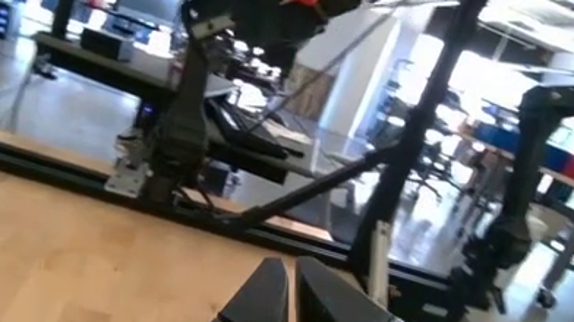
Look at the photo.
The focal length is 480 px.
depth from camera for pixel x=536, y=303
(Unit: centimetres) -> 390
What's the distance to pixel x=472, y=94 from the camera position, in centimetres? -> 527
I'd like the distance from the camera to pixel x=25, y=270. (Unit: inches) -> 19
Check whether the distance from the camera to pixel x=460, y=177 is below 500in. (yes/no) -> Yes
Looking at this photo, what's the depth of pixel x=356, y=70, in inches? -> 181
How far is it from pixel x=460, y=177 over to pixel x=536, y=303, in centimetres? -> 162
